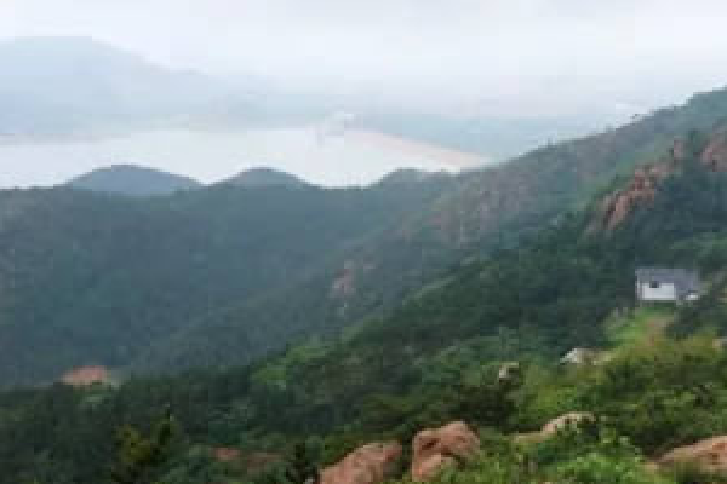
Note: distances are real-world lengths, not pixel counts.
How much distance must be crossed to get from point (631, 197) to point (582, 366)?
32.3 metres

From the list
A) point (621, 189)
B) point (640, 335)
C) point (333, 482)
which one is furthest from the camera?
point (621, 189)

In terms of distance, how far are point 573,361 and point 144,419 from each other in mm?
20169

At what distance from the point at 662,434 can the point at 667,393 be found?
2902 mm

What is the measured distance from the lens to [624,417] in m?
14.9

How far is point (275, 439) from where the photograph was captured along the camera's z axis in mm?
34981

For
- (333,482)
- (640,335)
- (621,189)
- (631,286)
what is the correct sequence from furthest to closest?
(621,189) > (631,286) > (640,335) > (333,482)

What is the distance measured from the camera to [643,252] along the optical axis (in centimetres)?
5070

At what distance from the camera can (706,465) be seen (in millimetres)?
11433

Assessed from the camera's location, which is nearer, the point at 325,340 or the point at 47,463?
the point at 47,463

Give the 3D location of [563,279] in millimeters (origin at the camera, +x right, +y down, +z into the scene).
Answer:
(11832, 2150, 48996)

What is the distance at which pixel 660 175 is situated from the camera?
5689 centimetres

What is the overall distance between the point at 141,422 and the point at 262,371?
7068 millimetres

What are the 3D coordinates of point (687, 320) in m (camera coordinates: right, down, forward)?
(14.07, 3.38, 35.95)

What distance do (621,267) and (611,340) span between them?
12.8 metres

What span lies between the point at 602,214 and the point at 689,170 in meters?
7.26

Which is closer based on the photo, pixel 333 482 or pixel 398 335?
pixel 333 482

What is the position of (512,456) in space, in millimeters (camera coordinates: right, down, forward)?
(2104, 2950, 11932)

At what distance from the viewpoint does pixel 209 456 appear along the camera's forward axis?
33389 mm

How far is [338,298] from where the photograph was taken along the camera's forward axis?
265 ft

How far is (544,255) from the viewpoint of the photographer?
2115 inches

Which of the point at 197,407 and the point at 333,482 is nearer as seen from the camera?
the point at 333,482

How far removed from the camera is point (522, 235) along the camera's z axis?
71.7 metres
